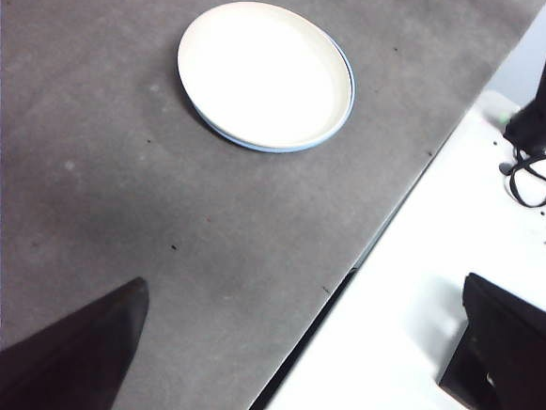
How does the arm need to move the fingertips, in the gripper frame, to reach the white plate at (x=266, y=75) (millimetres)? Roughly is fine. Format: JSON Count left and down and forward as positive. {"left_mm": 52, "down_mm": -14, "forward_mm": 430}
Tell me the gap between the fingertips and the blue plate at (x=273, y=149). Use millimetres. Roughly is fine. Format: JSON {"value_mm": 360}
